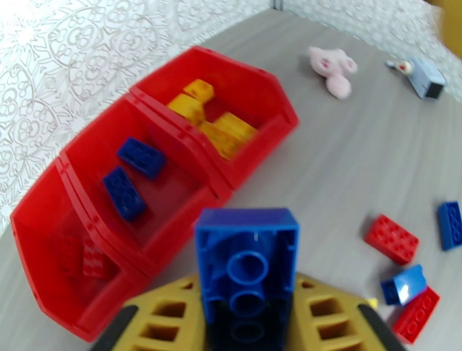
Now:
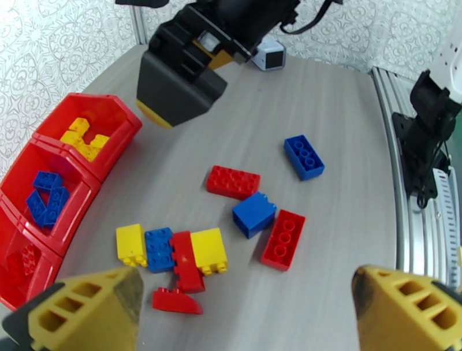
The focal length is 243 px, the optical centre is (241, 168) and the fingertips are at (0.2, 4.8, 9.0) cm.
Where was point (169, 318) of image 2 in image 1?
out of view
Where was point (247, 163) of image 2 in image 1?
[405, 217]
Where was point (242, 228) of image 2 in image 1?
[389, 296]
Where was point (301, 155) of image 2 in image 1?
[452, 224]
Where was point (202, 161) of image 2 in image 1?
[362, 199]
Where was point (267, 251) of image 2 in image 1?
[404, 326]
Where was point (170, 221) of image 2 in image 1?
[316, 267]
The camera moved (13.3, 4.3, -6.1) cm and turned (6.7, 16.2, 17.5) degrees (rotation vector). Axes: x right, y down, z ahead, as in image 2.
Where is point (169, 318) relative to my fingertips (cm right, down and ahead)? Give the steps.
Match in image 1: out of view, so can't triangulate
Depth ≈ 21.4 cm
Right of the camera ≈ -7.9 cm
Down from the camera ≈ 16.5 cm
Offset = (right, down, depth) − fingertips = (-7.9, 16.5, 21.4) − (0.2, 4.8, 9.0) = (-8.1, 11.7, 12.4) cm
Between the fingers? no
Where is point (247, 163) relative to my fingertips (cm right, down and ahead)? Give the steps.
Match in image 1: (405, 217)
Lens distortion: too large to triangulate
Depth ≈ 34.2 cm
Right of the camera = (x − centre x) × depth / focal length = (247 − 241) × 34.2 / 243 = 0.8 cm
Down from the camera = (y − centre y) × depth / focal length = (163 − 168) × 34.2 / 243 = -0.7 cm
Offset = (right, down, depth) − fingertips = (0.8, -0.7, 34.2) − (0.2, 4.8, 9.0) = (0.6, -5.5, 25.2) cm
Between the fingers? no
